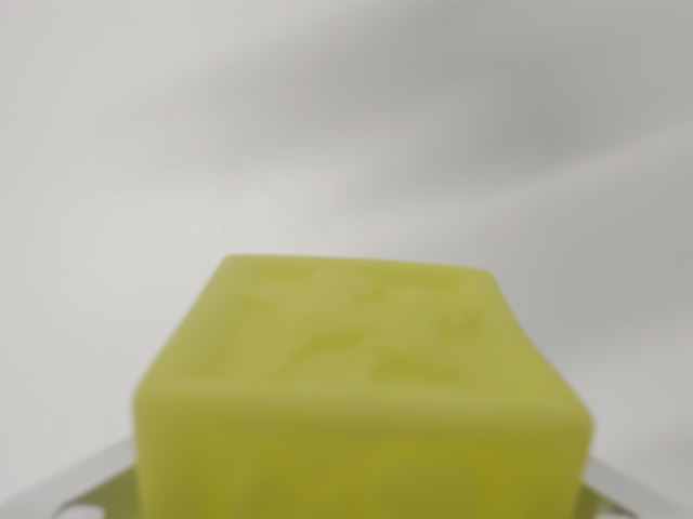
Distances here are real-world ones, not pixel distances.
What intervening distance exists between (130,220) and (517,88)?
0.674ft

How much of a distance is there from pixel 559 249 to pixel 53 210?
0.264 m

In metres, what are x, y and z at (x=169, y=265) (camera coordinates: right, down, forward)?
(-0.099, 0.002, 0.294)

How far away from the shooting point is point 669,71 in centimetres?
26.2

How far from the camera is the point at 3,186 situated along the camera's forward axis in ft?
0.924

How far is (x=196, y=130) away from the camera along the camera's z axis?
10.74 inches

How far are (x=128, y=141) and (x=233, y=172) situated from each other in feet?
0.175

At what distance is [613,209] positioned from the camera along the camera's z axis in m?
0.282

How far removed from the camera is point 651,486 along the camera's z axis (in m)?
0.332

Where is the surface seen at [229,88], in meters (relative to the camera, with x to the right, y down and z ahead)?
(-0.061, -0.084, 0.266)

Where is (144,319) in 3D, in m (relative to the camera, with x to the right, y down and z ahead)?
(-0.116, 0.032, 0.304)

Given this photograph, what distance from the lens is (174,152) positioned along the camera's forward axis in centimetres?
27.6

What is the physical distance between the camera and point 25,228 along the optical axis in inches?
11.36

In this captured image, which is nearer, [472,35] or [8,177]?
[472,35]

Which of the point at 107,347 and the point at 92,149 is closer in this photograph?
the point at 92,149

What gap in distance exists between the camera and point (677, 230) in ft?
0.935

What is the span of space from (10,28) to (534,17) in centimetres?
24.5

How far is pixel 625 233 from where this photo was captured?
28.6 cm

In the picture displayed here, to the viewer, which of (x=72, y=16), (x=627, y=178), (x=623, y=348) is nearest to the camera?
(x=72, y=16)

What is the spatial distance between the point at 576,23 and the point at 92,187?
0.249m

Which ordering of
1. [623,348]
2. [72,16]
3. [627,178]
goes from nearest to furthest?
[72,16]
[627,178]
[623,348]

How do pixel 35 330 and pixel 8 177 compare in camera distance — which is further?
pixel 35 330

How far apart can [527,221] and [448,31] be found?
0.102 metres
